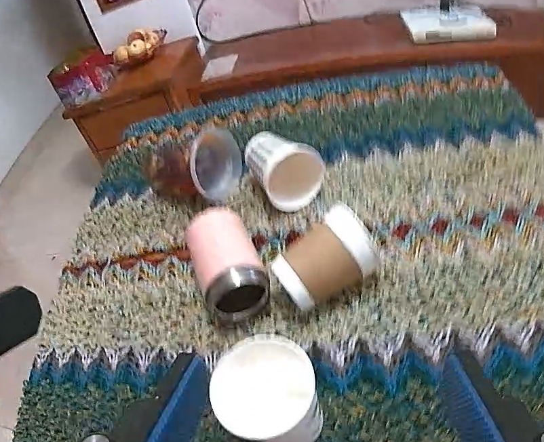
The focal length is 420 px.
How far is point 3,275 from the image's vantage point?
5.367ft

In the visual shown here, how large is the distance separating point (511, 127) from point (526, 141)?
0.033m

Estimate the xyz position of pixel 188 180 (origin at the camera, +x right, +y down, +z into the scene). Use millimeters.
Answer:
(-96, -47, 477)

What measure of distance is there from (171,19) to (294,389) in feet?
5.350

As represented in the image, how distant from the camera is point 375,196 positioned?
0.448 metres

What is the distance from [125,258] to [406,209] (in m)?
0.336

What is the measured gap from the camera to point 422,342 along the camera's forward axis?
0.323 m

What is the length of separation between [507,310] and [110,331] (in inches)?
15.72

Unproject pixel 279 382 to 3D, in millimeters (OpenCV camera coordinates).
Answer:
(3, 103, 255)

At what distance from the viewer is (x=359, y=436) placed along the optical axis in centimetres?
28.6

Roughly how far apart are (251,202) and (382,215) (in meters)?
0.155

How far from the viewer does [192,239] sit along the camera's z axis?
40.8 cm

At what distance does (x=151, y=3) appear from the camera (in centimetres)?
146.9

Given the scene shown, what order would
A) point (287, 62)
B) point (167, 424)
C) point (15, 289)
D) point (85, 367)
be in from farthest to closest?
point (287, 62)
point (85, 367)
point (15, 289)
point (167, 424)

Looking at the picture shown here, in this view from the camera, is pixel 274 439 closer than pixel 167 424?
No

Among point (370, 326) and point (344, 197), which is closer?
point (370, 326)

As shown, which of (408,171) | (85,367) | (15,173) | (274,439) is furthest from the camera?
(15,173)

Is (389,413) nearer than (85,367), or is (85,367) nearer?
(389,413)

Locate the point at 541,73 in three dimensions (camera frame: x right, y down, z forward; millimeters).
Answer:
(949, -558, 1218)

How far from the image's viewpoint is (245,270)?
355 mm

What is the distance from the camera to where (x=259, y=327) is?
0.377m

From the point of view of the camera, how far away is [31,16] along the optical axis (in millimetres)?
2229

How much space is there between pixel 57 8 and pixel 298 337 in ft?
10.230
